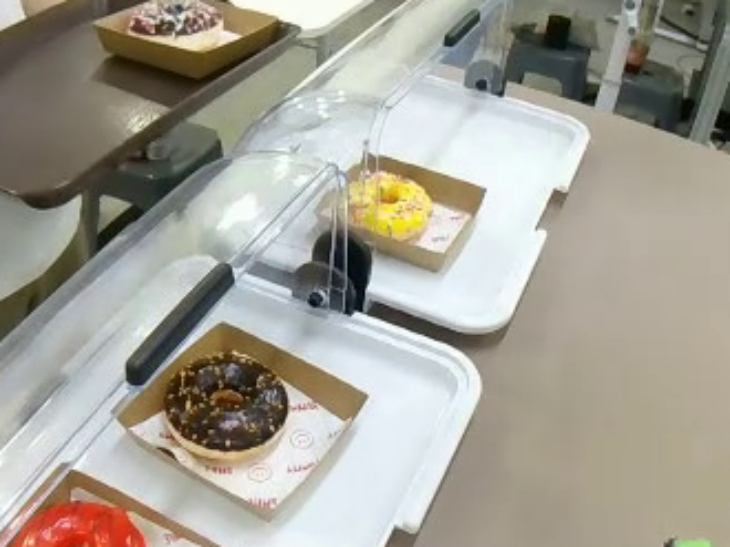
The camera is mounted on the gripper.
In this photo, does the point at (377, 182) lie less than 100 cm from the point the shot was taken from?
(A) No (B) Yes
B
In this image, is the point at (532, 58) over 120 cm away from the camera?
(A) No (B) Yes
B
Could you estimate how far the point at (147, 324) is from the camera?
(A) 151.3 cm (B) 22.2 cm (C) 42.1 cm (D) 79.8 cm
C
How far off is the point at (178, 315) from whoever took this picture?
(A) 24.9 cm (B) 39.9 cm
B
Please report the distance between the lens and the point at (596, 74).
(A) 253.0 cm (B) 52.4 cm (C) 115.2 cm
A
